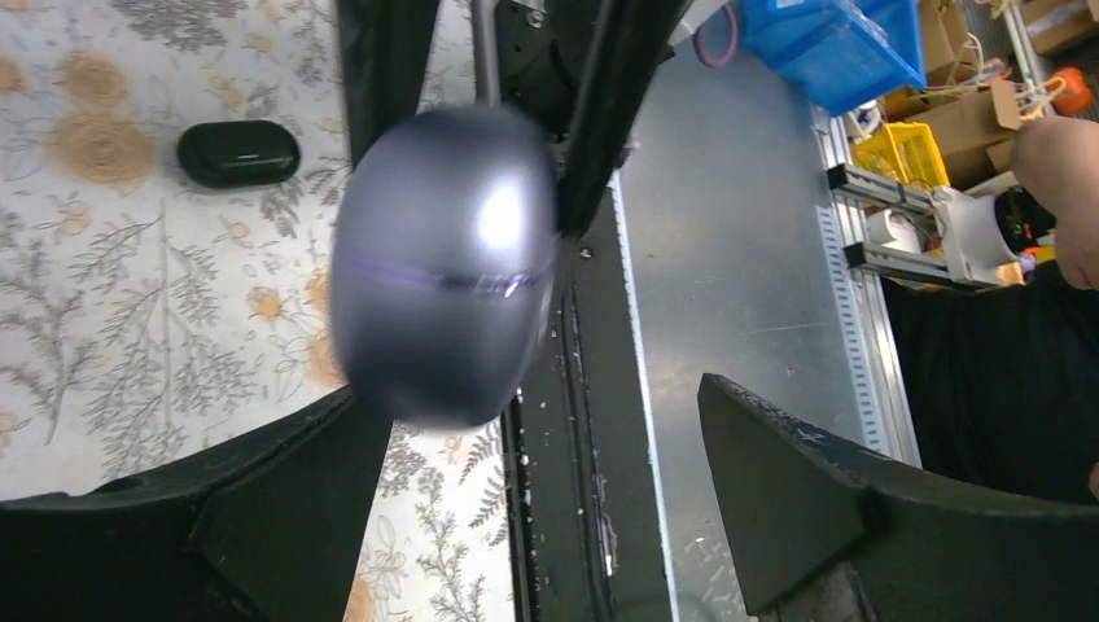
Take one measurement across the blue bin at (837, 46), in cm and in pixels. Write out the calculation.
True size ≈ 21.6 cm
Edges: (760, 57), (922, 57)
Size in the image = 922 - 760 = 162 px
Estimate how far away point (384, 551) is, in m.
0.34
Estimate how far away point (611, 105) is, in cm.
7.6
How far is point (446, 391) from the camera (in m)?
0.07
